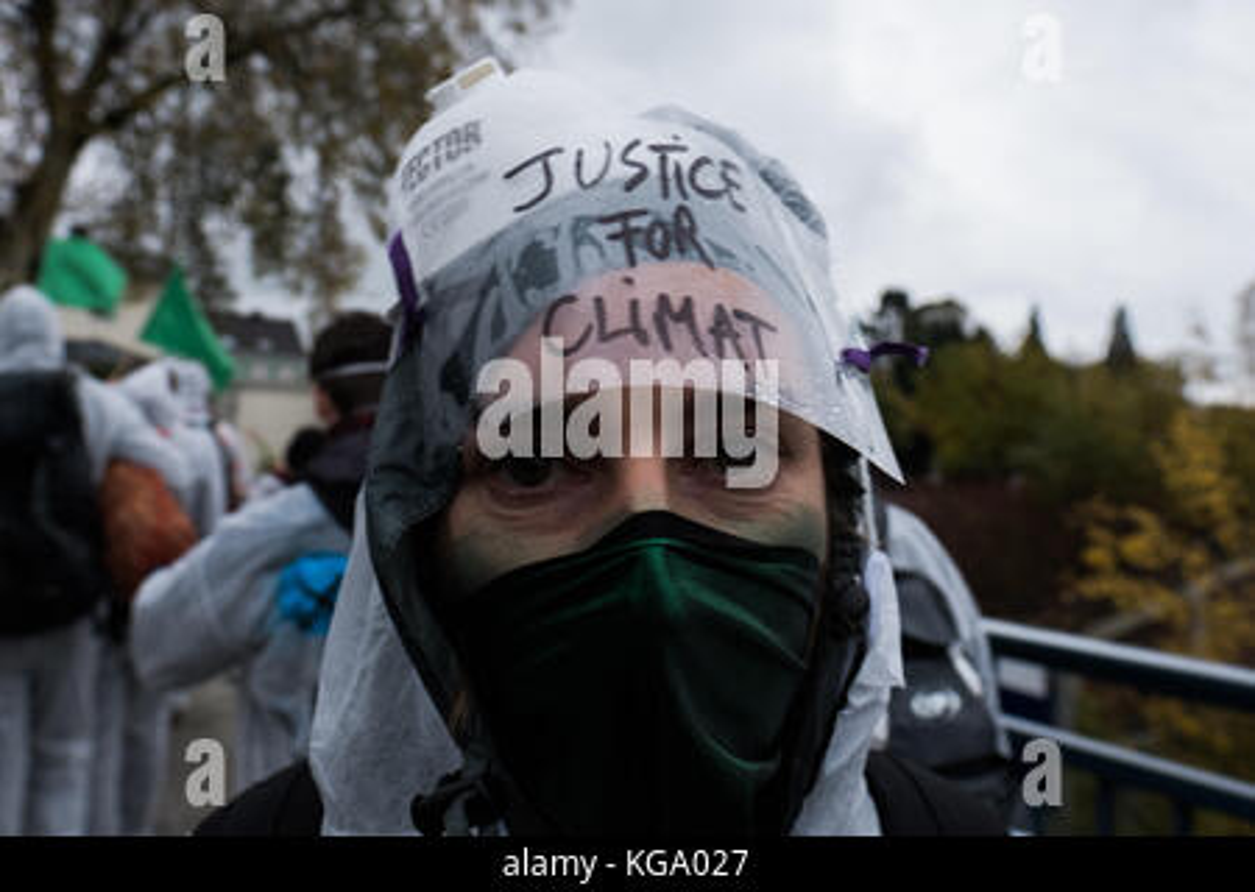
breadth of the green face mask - 14 centimeters
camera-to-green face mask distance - 57 centimeters
